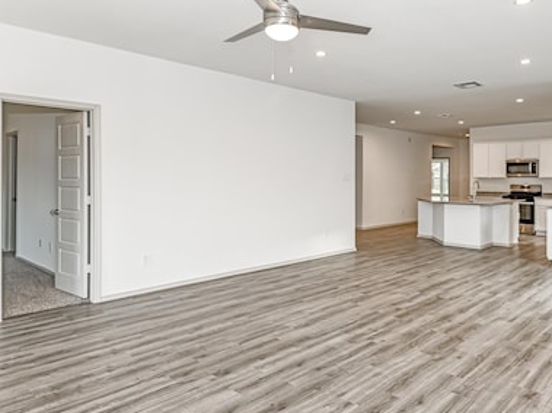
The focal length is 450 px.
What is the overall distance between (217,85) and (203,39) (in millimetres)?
1435

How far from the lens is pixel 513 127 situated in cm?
1035

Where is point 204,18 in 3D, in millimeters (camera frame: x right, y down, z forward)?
(-587, -1613, 3903)

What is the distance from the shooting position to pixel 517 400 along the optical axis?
263 cm

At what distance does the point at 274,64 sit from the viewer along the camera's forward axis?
17.8 ft

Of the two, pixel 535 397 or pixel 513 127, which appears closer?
pixel 535 397

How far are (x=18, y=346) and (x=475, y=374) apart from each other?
3.48 m

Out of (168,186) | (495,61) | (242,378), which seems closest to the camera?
(242,378)

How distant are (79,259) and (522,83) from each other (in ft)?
19.5

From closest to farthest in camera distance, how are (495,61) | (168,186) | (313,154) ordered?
(495,61)
(168,186)
(313,154)

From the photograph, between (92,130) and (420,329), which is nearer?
(420,329)

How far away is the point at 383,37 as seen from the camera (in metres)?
4.11

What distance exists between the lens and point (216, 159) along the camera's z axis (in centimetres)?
605

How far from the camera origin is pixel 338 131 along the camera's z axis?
7667mm

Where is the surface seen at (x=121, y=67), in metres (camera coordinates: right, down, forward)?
(-1.64, -1.53, 5.19)

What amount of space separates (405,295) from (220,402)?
2760 millimetres

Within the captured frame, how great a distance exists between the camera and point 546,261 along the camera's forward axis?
6641mm

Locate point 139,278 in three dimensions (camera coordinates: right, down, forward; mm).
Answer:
(-1491, 791, 5493)

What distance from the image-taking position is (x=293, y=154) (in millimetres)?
6990

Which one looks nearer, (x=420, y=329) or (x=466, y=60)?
(x=420, y=329)

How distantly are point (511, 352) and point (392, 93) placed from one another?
462 cm

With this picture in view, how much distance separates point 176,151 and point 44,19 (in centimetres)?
194

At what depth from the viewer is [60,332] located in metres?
4.33
